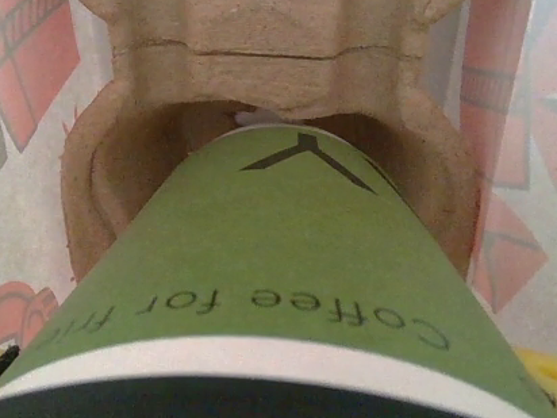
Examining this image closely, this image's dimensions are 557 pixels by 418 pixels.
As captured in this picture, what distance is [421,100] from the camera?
0.125 m

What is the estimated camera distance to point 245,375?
0.166 ft

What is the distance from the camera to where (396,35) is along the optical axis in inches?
4.73

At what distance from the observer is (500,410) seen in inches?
2.19

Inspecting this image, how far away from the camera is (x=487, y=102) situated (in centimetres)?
12.8

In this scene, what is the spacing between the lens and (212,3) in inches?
4.50

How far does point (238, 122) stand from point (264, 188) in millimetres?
80

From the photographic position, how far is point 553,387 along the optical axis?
0.078 m

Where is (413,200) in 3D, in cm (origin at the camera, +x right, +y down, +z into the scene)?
(3.5, -0.2, 14.2)

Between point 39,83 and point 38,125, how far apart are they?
10 mm

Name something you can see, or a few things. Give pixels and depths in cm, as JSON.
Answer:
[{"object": "brown cardboard carrier", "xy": [271, 14], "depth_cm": 11.4}, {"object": "takeout coffee", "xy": [271, 257], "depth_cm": 7.1}]

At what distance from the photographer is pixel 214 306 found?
0.061 m

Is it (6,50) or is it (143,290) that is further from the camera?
(6,50)

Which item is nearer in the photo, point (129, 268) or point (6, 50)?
point (129, 268)

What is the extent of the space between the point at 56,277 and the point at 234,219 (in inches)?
3.18

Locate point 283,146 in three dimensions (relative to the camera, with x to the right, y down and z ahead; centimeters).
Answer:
(0.1, -1.3, 11.3)

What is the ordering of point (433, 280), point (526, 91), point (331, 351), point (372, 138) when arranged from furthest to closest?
point (372, 138) > point (526, 91) > point (433, 280) > point (331, 351)

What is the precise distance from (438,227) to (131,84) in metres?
0.085
